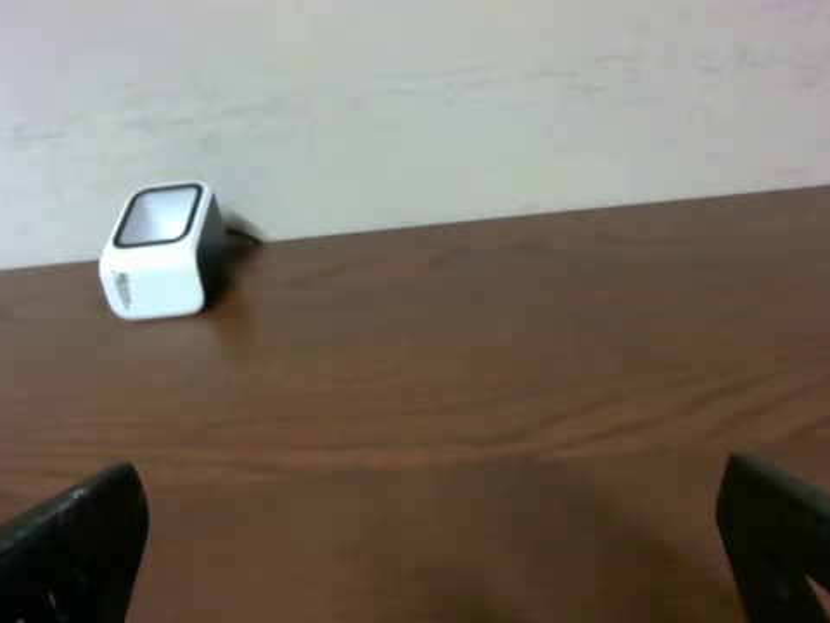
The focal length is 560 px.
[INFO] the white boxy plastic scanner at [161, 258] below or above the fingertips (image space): Above.
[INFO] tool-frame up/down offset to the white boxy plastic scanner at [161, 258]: Down: 8.4 cm.
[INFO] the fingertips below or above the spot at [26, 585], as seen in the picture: Above.
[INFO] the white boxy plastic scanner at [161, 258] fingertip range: 43.8 cm.
